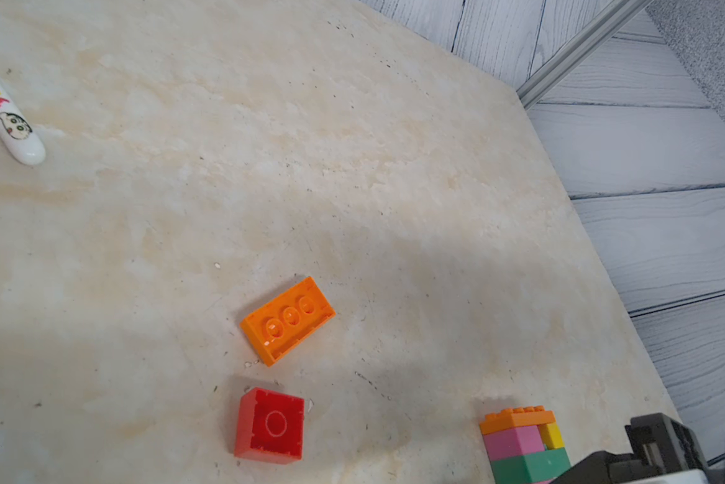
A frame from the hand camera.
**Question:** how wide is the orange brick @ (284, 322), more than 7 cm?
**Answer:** No

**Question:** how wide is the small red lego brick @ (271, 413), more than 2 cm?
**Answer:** Yes

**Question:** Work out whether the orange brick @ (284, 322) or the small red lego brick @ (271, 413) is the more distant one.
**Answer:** The orange brick

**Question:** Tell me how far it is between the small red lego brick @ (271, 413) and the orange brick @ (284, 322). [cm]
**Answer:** Approximately 5.9 cm

